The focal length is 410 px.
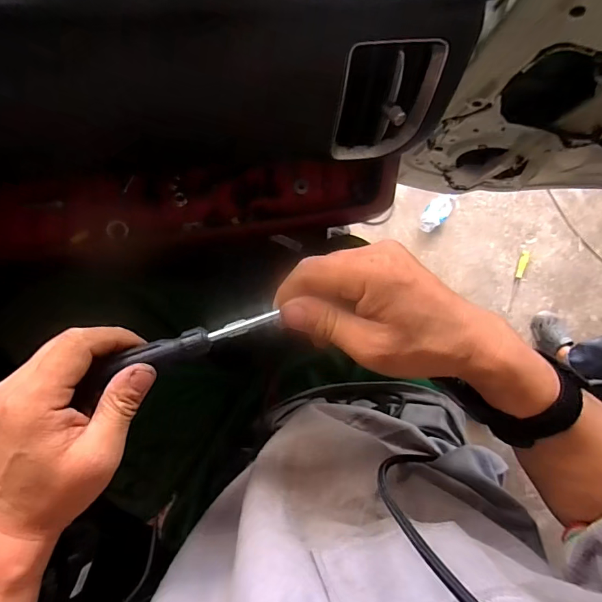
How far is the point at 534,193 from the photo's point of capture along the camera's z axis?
5.726ft

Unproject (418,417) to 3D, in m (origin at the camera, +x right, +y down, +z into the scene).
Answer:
(0.133, 0.131, 0.468)

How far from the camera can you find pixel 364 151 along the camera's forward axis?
14.69 inches

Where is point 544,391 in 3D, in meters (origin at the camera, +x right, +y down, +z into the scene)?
(0.152, 0.056, 0.258)

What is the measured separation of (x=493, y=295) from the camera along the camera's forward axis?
1725 mm

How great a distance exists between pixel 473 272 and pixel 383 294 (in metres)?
1.60

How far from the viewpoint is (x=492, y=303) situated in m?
1.72

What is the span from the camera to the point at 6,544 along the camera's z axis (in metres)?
0.24

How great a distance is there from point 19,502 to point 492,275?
178.1 centimetres

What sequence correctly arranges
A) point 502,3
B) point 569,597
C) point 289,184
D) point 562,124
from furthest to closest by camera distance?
point 562,124 > point 502,3 > point 289,184 > point 569,597

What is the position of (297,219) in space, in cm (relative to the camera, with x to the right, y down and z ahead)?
(-0.4, -9.5, 48.3)

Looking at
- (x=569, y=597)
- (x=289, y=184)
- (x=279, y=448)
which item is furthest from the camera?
(x=289, y=184)

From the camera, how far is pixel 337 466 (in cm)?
35.0

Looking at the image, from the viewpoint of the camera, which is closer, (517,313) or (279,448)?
(279,448)

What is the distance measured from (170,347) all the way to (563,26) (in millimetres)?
586

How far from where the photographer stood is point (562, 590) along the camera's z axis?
222 mm

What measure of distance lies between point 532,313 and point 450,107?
1330 mm

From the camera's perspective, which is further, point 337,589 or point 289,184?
point 289,184

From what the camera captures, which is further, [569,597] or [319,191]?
[319,191]

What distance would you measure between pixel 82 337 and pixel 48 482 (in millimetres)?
82

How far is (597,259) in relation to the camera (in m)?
1.75

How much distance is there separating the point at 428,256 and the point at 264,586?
163.0cm

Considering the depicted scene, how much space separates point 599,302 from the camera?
182.9cm
